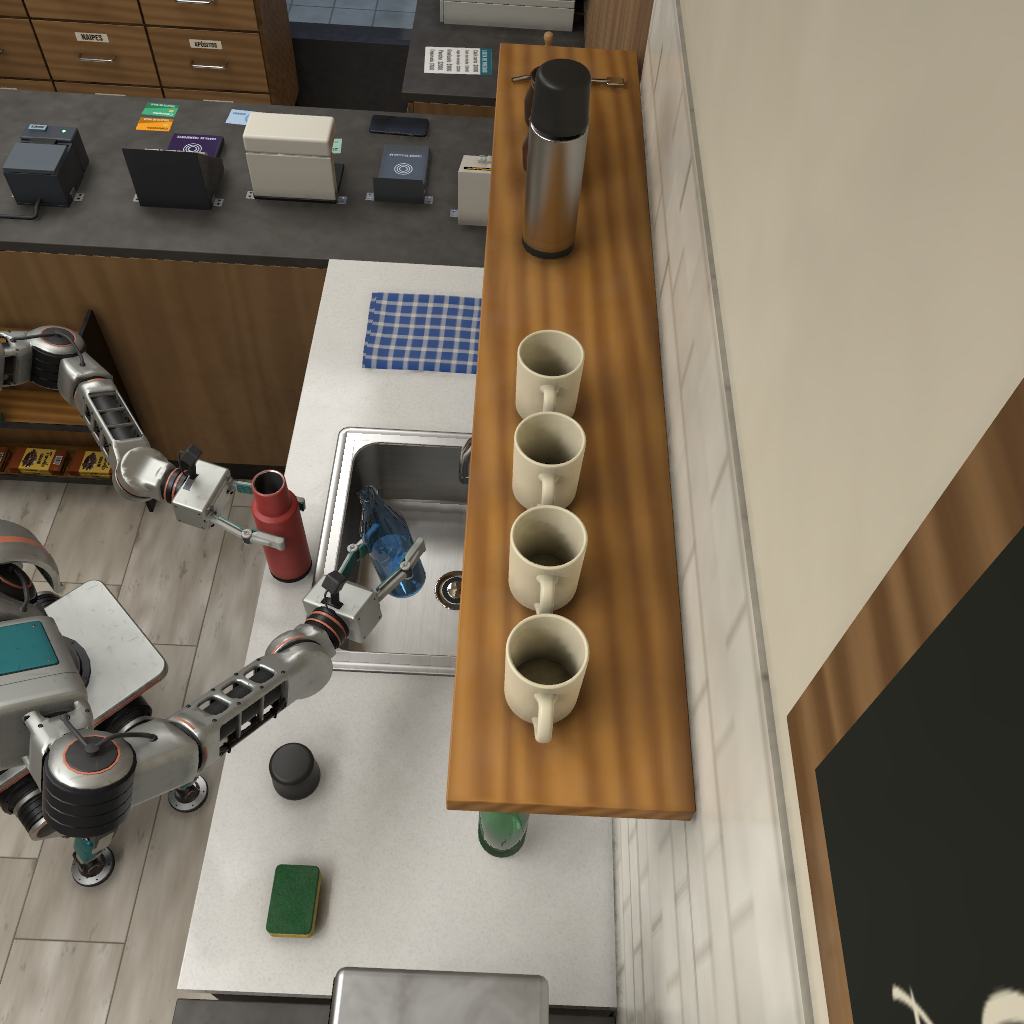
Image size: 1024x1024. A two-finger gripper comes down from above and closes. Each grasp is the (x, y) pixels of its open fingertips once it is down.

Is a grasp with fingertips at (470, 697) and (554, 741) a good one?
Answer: No

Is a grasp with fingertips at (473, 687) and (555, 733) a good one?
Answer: No

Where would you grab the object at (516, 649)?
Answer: [[498, 653], [579, 698]]

